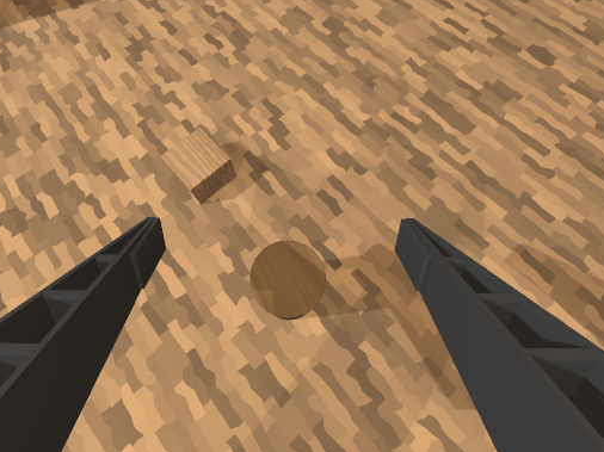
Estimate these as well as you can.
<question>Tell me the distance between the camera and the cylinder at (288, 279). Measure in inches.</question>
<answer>~6.5 inches</answer>
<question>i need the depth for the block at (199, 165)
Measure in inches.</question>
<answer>~9.4 inches</answer>
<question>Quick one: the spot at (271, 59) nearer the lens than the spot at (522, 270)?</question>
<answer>no</answer>
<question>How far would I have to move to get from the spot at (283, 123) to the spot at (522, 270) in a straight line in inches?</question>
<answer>~9.1 inches</answer>
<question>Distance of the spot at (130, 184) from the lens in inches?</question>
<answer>~10.5 inches</answer>
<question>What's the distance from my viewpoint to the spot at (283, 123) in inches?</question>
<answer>~11.4 inches</answer>
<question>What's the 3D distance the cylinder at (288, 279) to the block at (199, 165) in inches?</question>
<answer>~5.1 inches</answer>
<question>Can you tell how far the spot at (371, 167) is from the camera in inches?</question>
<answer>~11.0 inches</answer>
